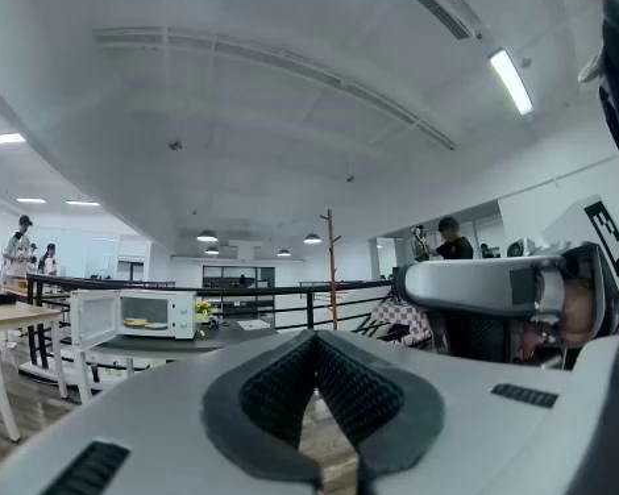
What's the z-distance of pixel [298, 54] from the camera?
around 1.62 meters
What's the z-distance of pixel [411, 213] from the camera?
around 4.07 meters
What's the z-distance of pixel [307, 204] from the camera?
around 5.44 meters
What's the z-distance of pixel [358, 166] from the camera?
around 4.12 meters
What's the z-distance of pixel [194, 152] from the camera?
around 3.18 meters
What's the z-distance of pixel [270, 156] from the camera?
around 3.61 meters
